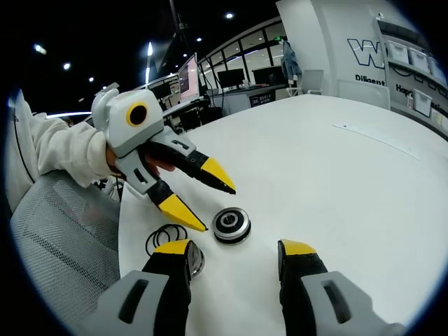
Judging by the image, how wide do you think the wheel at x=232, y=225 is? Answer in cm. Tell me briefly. The wheel at x=232, y=225: about 4.1 cm.
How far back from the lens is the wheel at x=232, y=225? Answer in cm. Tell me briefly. About 14.5 cm from the camera.
